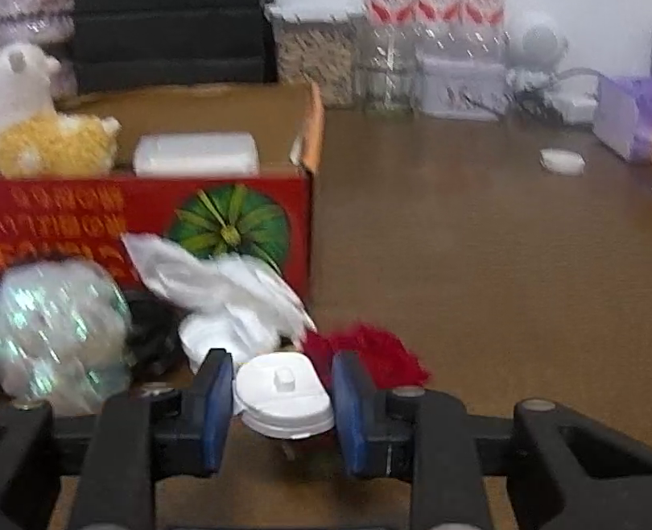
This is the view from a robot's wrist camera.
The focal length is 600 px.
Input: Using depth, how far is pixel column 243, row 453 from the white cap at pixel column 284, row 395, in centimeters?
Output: 7.8 centimeters
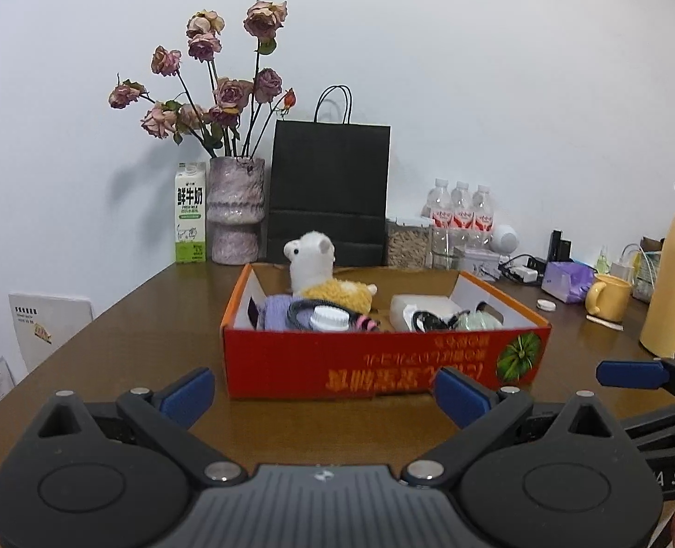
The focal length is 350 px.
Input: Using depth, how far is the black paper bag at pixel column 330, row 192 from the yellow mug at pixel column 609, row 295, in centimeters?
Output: 63.7 centimeters
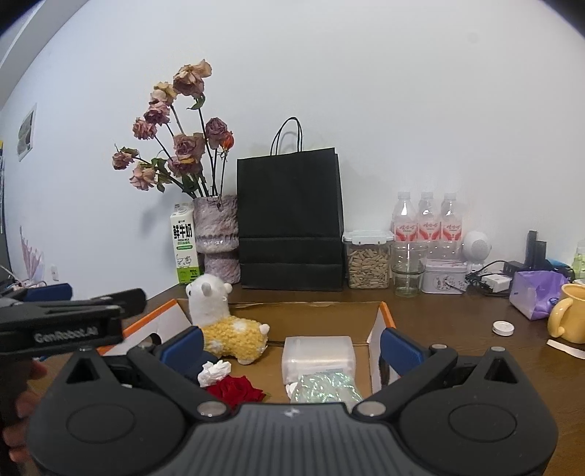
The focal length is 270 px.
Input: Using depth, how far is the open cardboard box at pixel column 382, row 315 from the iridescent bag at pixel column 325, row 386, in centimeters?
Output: 14.5 centimeters
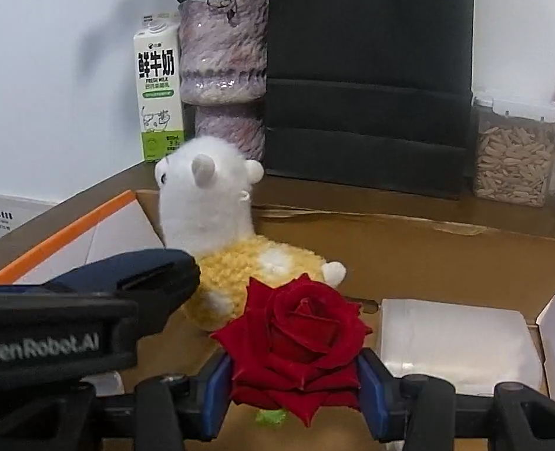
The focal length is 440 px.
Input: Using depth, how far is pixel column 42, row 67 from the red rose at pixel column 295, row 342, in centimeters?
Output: 97.0 centimeters
